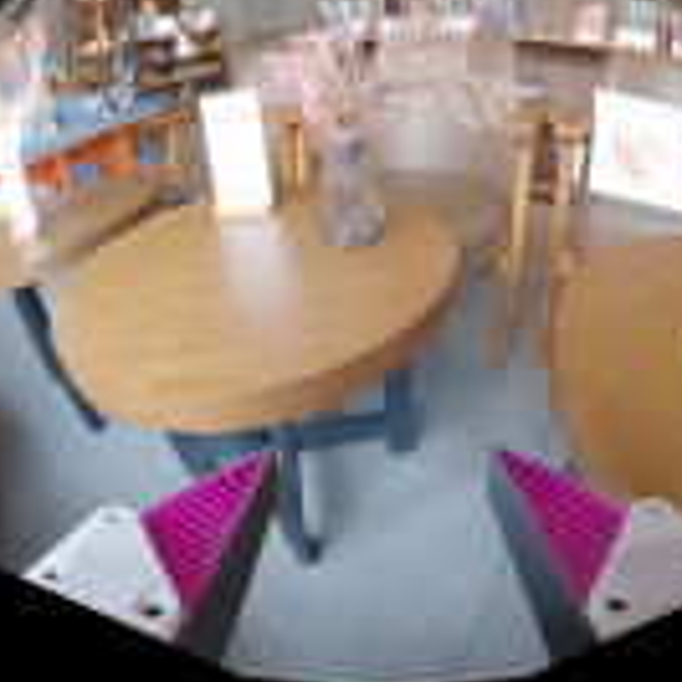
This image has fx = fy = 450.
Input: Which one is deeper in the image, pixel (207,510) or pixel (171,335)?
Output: pixel (171,335)
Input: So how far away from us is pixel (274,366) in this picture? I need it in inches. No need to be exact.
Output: 17
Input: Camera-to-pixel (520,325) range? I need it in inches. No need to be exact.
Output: 51
